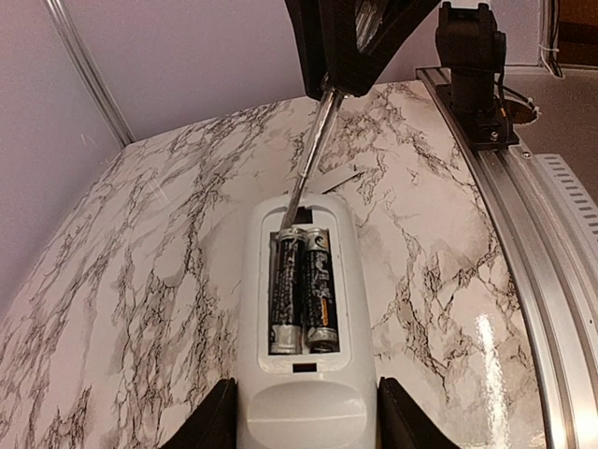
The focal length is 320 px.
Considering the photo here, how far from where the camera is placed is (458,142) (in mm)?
353

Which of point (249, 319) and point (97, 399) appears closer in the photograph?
point (249, 319)

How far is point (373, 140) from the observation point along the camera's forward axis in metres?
0.398

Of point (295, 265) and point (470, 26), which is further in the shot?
point (470, 26)

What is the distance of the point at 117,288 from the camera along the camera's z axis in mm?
327

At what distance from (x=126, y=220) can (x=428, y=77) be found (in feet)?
1.903

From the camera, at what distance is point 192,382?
0.225 metres

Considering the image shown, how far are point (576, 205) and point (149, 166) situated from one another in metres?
0.658

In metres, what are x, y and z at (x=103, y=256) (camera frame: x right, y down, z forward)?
(-0.284, 0.036, 0.382)

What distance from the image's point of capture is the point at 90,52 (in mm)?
559

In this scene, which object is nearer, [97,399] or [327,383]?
[327,383]

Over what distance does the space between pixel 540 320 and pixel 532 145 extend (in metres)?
0.241

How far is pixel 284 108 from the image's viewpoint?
0.552 meters

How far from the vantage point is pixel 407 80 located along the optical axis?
0.518 meters

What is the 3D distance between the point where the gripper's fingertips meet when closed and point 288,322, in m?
0.026

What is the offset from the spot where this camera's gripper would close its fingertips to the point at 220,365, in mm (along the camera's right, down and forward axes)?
(-68, 54, 139)

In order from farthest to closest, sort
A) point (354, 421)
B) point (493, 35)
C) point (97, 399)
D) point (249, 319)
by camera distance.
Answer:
1. point (493, 35)
2. point (97, 399)
3. point (249, 319)
4. point (354, 421)

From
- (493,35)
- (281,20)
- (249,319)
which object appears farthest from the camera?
(281,20)

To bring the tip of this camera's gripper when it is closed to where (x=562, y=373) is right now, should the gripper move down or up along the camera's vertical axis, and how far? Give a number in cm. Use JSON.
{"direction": "down", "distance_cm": 4.4}

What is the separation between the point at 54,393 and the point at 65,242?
0.303 metres

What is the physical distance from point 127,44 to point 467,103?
694 millimetres

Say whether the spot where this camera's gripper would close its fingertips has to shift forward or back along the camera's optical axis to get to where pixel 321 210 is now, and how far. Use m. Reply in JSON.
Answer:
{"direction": "forward", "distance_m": 0.028}

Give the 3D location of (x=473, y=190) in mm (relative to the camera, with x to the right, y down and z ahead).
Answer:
(172, -42, 290)

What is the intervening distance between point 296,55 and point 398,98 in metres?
0.227

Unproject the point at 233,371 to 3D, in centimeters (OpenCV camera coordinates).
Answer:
(-5.6, 10.9, 22.5)

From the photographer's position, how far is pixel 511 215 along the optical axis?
25.4cm

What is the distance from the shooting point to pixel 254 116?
0.564 m
